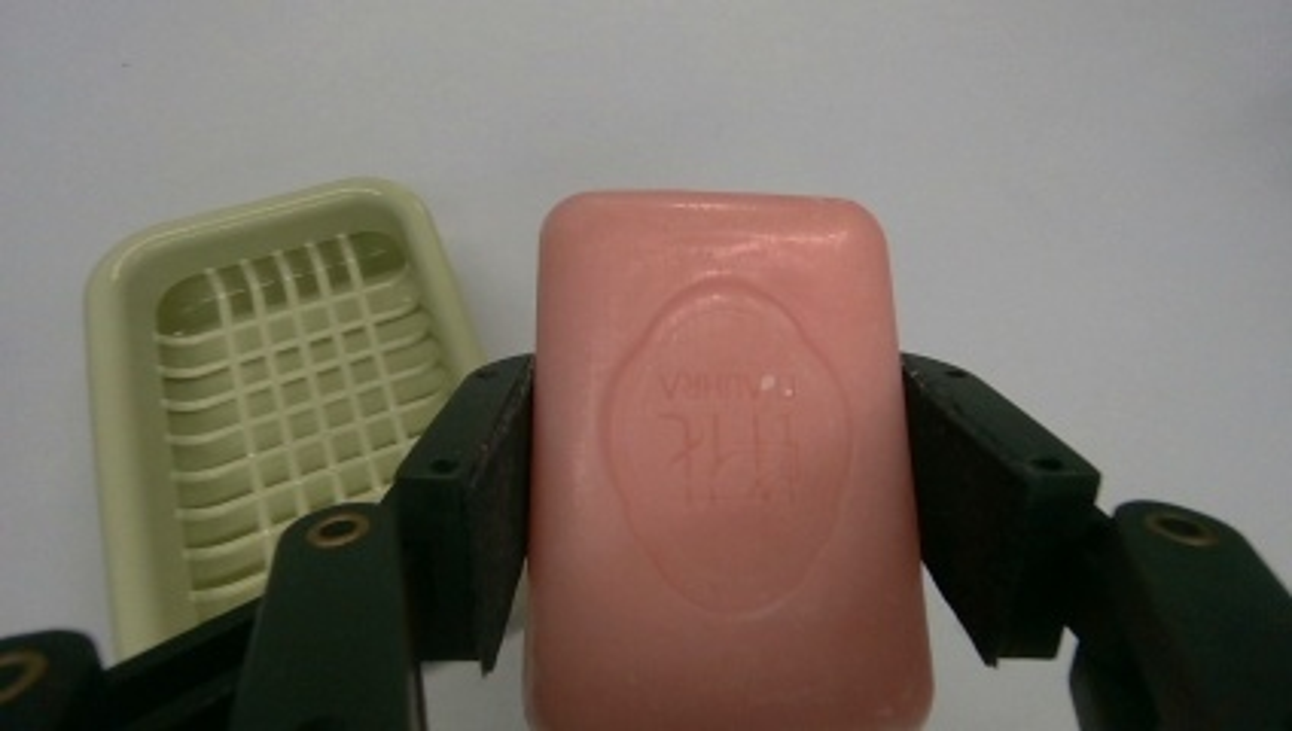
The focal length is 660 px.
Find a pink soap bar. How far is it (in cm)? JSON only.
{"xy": [729, 601], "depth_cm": 7.9}
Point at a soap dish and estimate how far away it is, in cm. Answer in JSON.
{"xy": [284, 348], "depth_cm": 17.6}
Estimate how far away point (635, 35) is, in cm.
26.4
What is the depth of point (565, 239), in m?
0.090
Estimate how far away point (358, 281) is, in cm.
18.7
